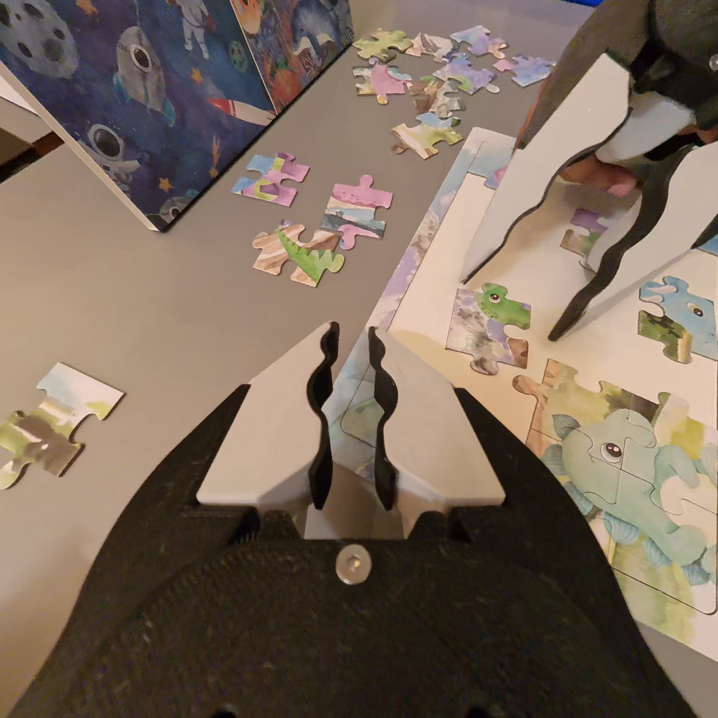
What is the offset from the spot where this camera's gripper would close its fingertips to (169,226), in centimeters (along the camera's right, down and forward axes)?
(-13.4, -7.9, 6.0)

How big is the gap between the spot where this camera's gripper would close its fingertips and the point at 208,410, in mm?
92

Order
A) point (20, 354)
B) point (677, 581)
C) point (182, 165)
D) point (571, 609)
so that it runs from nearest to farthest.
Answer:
point (571, 609) < point (677, 581) < point (20, 354) < point (182, 165)

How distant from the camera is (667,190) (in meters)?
0.129

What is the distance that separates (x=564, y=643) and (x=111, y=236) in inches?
11.32

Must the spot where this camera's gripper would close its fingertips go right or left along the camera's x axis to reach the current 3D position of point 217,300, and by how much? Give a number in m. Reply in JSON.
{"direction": "left", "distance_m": 0.089}

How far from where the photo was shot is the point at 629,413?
0.550ft

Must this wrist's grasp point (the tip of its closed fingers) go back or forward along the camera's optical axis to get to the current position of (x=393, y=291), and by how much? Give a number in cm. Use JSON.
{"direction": "forward", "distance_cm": 4.3}

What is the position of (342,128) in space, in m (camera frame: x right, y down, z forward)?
(-0.014, -0.200, 0.261)

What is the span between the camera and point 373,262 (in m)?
0.206

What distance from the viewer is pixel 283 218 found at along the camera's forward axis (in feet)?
0.718

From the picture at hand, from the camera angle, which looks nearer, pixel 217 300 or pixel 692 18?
pixel 692 18

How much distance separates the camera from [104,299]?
0.188 metres

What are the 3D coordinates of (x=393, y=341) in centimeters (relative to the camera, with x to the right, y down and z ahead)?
(1.4, -0.7, 12.0)

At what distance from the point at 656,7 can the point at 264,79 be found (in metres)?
0.245

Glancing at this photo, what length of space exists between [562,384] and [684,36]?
0.148 m

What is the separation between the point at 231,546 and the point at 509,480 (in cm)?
5.9

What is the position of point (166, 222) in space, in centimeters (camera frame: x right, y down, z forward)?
(-13.3, -9.4, 20.7)

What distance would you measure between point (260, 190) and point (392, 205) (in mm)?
100

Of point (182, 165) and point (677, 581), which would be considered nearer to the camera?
point (677, 581)

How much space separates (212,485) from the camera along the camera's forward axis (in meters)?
0.066

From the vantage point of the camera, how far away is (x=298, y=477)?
0.068 m

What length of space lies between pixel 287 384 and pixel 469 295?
0.146m

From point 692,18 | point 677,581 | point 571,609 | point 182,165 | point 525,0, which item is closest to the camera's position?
point 571,609

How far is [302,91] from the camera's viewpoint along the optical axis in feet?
0.917

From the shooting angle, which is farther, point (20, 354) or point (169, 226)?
point (169, 226)

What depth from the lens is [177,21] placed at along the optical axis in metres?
0.183
